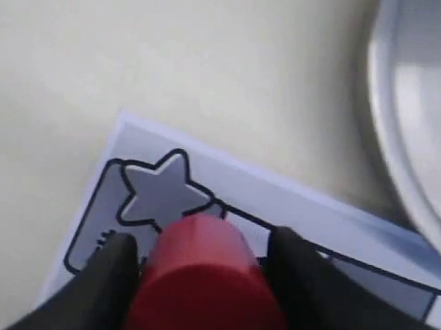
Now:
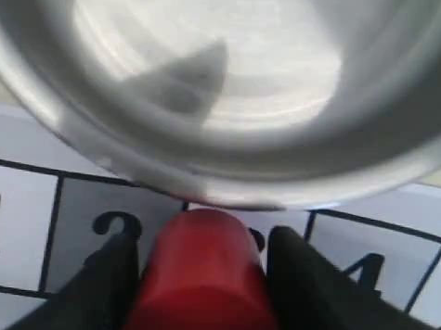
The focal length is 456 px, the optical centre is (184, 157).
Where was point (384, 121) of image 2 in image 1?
out of view
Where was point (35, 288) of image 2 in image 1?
out of view
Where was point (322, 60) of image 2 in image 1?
out of view
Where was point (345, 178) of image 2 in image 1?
out of view
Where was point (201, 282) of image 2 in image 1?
moved
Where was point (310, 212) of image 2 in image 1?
out of view
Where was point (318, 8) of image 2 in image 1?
out of view
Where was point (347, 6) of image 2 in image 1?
out of view
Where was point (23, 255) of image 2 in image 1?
hidden
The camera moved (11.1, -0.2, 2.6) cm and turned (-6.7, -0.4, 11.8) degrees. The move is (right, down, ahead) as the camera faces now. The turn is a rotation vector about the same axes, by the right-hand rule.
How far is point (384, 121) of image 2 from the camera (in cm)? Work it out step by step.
In image 1: out of view, so can't triangulate
Depth by eye ~ 15.1 cm
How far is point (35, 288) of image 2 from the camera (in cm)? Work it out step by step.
In image 1: out of view, so can't triangulate
Depth by eye ~ 16.9 cm
